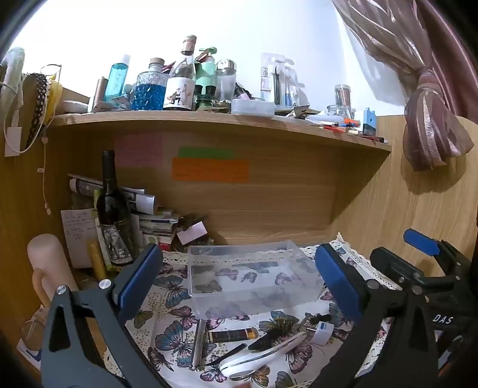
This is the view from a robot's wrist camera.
Q: What does the orange note at (x=186, y=169) measure lengthwise? Measure in mm. Roughly is fine. Answer in JSON.
A: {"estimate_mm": 208}
Q: How wide is the orange note at (x=186, y=169) where the fingers would close on it? Measure in mm. Roughly is fine. Answer in JSON.
A: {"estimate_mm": 59}
Q: Compare the orange note at (x=186, y=169) with the dark wine bottle at (x=112, y=205): which one is closer to the camera? Answer in JSON.
A: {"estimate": "dark wine bottle"}
Q: Estimate depth: the butterfly-print cloth. Measure in mm. Roughly is fine. Answer in JSON.
A: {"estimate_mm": 211}
